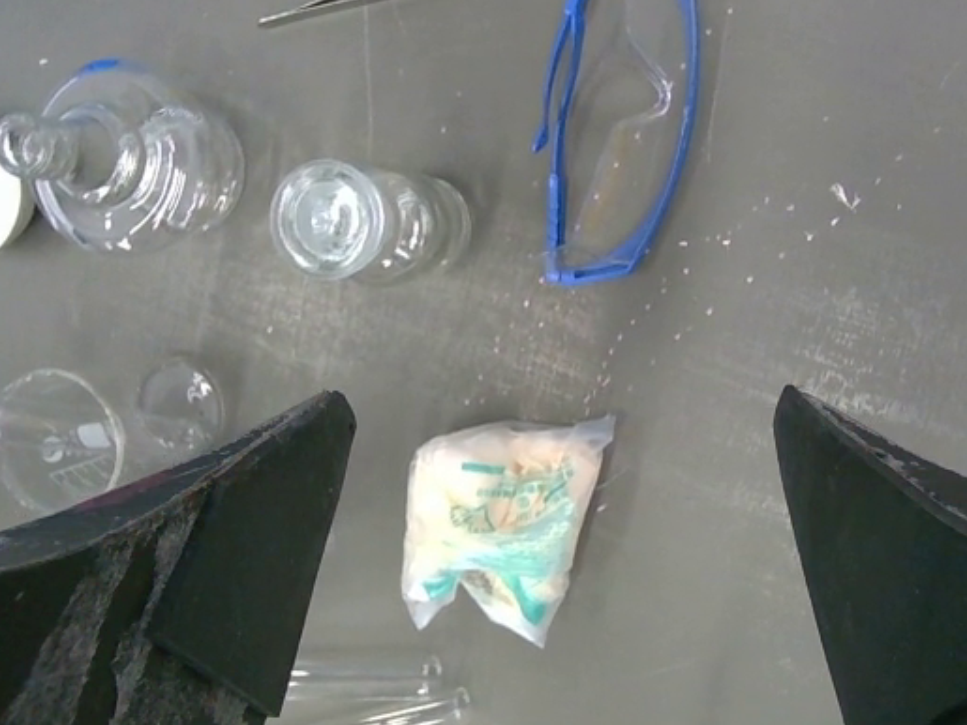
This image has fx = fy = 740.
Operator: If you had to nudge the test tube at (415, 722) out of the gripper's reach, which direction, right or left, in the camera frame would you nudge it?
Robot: Left.
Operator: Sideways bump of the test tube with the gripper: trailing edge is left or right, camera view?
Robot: Right.
